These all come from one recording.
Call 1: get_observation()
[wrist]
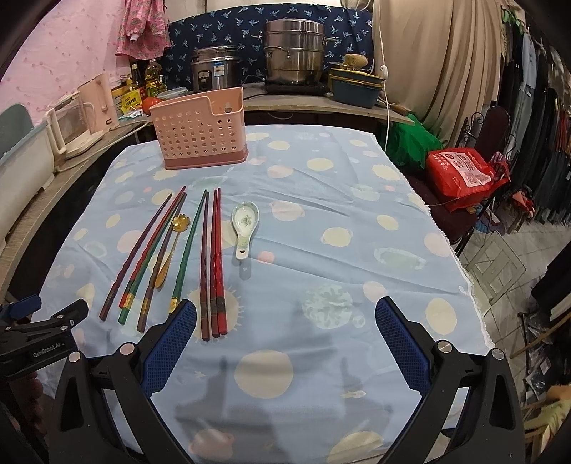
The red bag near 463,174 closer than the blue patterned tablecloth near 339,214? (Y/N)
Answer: N
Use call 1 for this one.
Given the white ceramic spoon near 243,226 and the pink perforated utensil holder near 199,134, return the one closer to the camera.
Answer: white ceramic spoon
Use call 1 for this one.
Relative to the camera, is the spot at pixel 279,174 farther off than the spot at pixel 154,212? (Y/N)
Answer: Y
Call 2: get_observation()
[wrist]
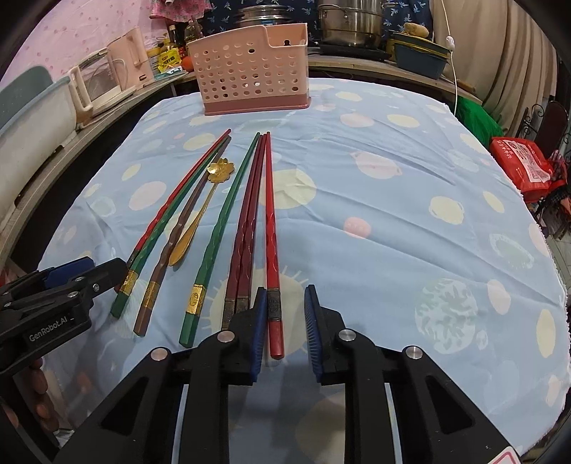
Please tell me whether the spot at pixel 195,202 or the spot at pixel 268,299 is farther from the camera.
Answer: spot at pixel 195,202
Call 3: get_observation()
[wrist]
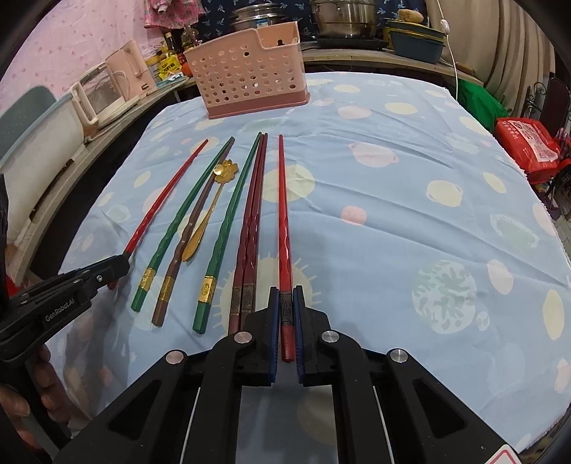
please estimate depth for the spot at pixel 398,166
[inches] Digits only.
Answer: 7.2
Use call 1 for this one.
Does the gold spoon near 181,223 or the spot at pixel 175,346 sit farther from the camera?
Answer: gold spoon near 181,223
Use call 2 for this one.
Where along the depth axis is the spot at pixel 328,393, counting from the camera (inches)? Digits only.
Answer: 3.6
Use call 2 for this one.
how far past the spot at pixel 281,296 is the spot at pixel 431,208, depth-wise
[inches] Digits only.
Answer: 1.2
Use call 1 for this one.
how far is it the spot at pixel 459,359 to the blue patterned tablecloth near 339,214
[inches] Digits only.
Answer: 10.4
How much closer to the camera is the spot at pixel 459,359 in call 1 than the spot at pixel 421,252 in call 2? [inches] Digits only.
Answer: 3.2
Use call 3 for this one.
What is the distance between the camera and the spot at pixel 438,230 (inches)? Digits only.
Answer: 5.4
